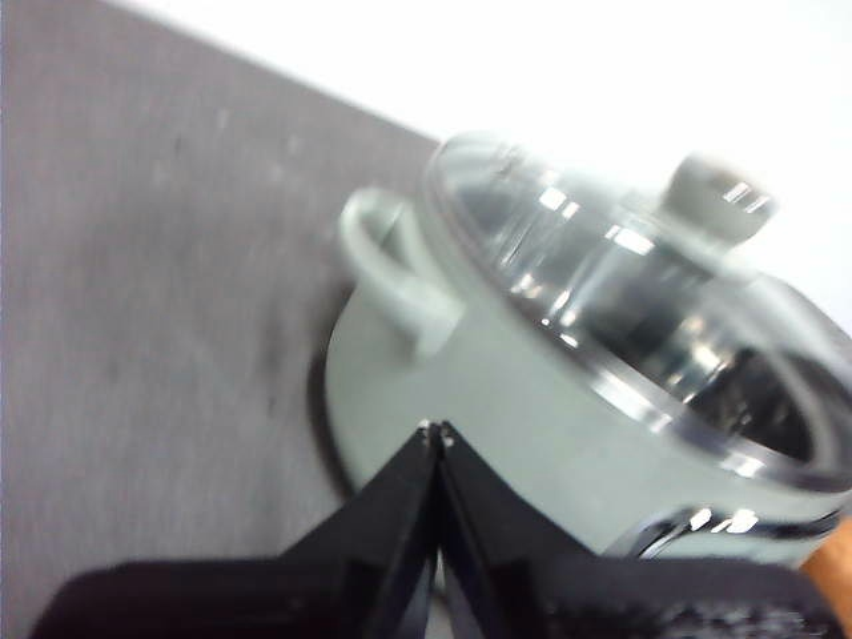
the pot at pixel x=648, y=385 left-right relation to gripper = right
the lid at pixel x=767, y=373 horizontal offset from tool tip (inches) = right by 7.3
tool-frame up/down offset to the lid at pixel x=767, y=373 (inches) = down by 2.9
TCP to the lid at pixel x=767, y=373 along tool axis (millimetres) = 193
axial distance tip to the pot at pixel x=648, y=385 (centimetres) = 6.3
